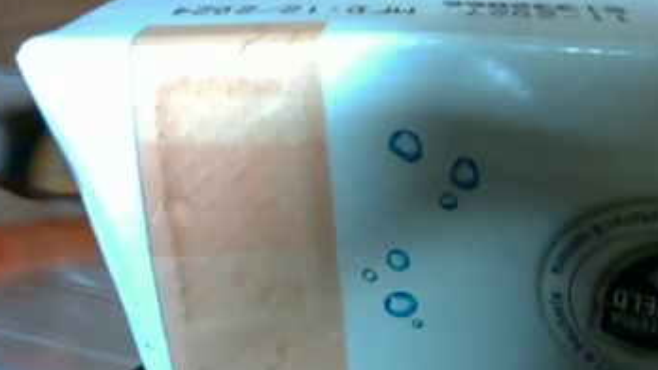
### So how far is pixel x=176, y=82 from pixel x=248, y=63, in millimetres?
8

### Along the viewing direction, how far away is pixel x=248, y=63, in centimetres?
6.1

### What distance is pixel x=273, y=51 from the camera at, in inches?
2.4

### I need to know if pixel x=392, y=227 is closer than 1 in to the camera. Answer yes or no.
No

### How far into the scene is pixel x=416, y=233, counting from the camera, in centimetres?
6.4

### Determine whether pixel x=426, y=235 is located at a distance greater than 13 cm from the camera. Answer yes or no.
No

